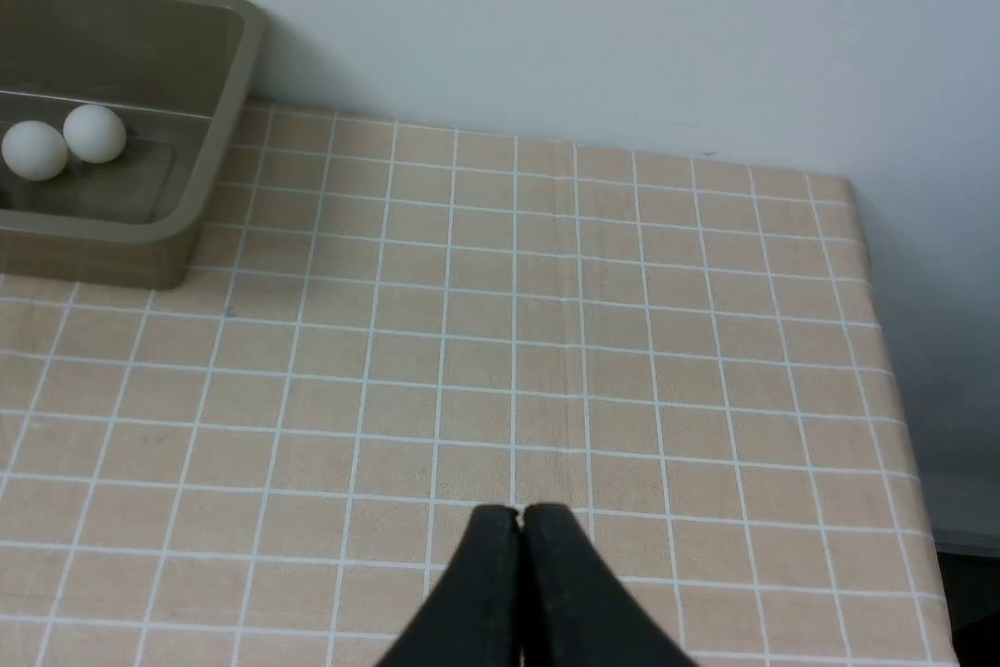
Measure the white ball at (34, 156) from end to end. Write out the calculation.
Real span ≈ 4.0 cm
Opposite edges: (34, 120), (34, 181)
Span in pixels = 181 − 120 = 61 px
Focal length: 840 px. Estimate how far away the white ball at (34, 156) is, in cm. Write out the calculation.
Depth = focal length × real span ÷ span in pixels = 840 × 4.0 ÷ 61 = 55.1 cm
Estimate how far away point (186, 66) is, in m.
0.618
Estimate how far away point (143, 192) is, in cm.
59.9
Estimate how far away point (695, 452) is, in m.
0.537
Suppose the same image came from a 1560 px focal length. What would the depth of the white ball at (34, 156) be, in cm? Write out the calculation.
Depth = focal length × real span ÷ span in pixels = 1560 × 4.0 ÷ 61 = 102.3 cm
